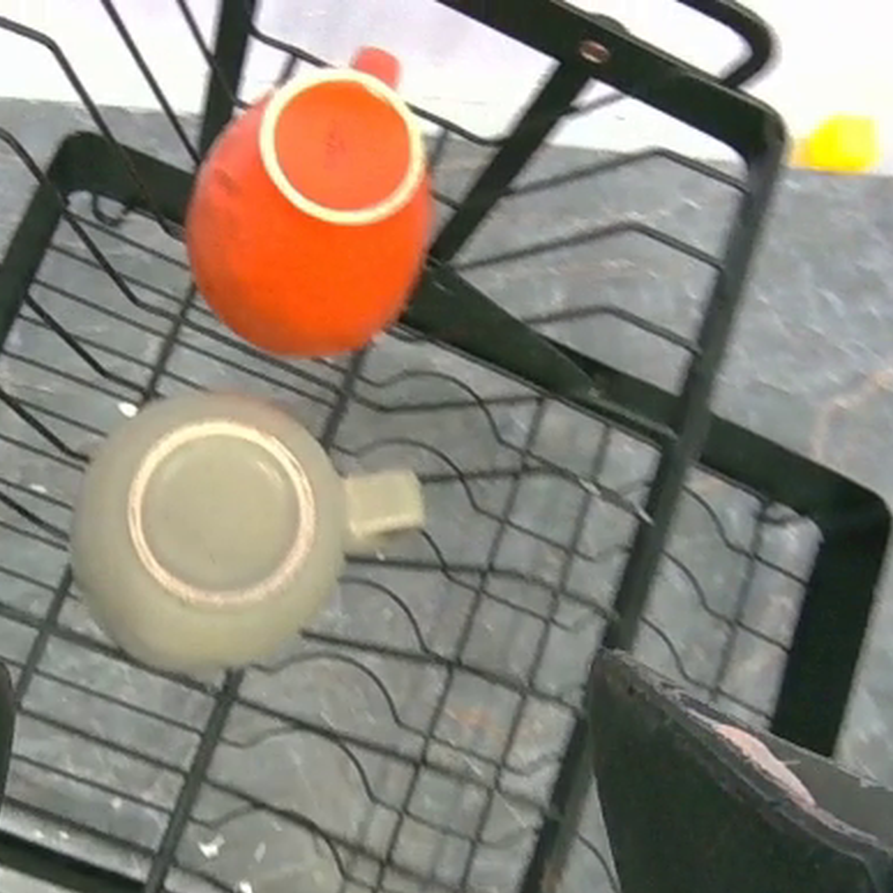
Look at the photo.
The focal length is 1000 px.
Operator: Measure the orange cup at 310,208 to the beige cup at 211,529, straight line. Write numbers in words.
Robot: eight centimetres
